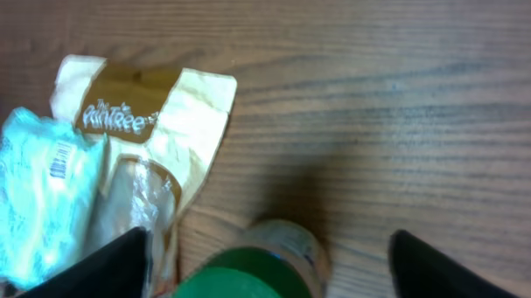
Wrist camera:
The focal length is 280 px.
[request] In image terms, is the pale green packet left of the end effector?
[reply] yes
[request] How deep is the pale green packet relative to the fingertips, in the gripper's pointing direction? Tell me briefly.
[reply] I'd say 0.094 m.
